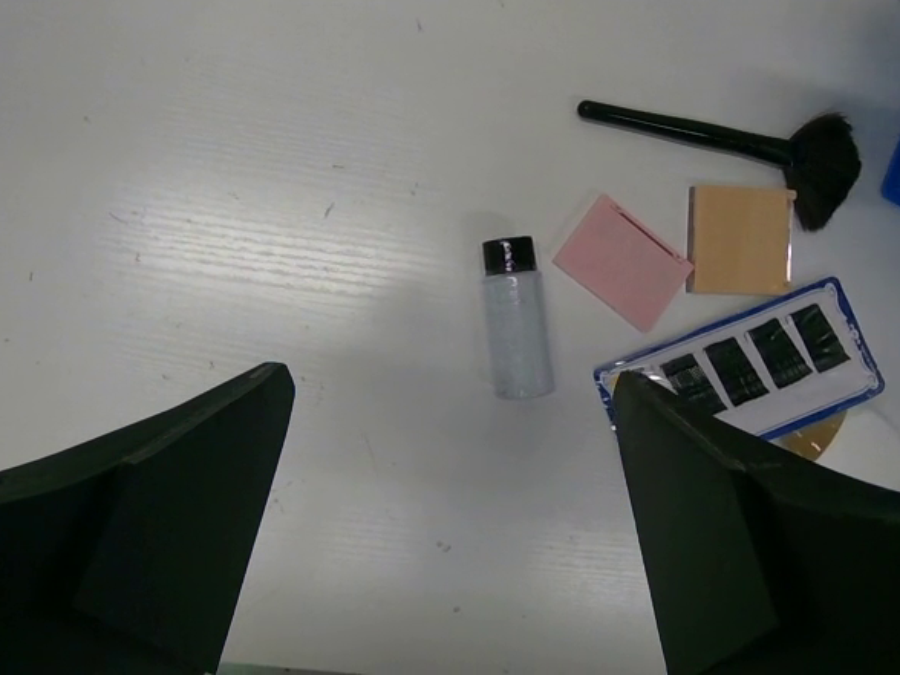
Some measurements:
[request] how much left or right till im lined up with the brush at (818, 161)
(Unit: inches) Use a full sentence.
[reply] The horizontal offset in the image from the tool tip to the brush at (818, 161) is 8.8 in right.
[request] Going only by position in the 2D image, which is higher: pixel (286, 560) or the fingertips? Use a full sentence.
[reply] In the 2D image, the fingertips appear higher than pixel (286, 560).
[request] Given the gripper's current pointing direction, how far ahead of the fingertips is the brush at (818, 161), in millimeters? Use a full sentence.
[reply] The fingertips would draw level with the brush at (818, 161) after a forward move of 236 mm.
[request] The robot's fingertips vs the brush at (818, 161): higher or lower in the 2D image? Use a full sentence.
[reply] In the 2D image, the robot's fingertips appear lower than the brush at (818, 161).
